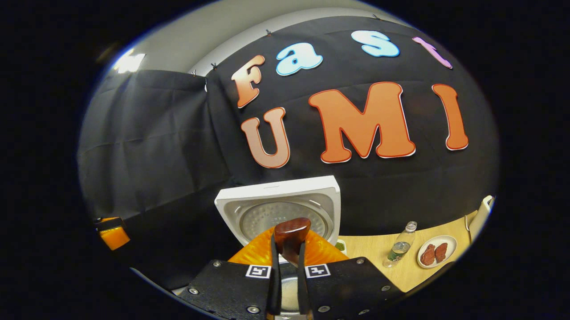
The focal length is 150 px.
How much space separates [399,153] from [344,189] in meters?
0.279

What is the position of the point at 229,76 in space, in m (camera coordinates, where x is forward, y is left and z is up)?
(0.728, 0.384, 0.662)

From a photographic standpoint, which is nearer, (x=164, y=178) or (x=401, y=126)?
(x=401, y=126)

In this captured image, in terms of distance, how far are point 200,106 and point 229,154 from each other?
0.481m

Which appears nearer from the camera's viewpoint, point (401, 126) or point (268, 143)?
point (401, 126)

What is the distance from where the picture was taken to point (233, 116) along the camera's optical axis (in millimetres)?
788

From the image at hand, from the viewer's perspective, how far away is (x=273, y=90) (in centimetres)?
59.5

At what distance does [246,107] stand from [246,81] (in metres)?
0.185

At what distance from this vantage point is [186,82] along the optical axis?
2.343 ft

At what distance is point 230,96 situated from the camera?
0.762 metres

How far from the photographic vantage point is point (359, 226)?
535 mm

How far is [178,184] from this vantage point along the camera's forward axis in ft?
1.906

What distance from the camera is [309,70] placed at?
481 mm

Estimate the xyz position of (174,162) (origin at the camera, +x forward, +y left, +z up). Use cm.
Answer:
(59.4, 60.1, 0.7)

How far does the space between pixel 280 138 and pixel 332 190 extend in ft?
1.553

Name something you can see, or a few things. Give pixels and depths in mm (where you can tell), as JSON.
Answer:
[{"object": "raised lid", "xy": [280, 206], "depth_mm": 248}, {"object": "bottle", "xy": [401, 248]}, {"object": "spoon", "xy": [292, 234], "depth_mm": 101}, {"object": "plate", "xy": [436, 252]}]

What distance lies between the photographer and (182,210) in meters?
0.552

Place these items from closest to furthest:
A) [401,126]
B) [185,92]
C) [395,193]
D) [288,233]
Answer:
1. [288,233]
2. [401,126]
3. [395,193]
4. [185,92]
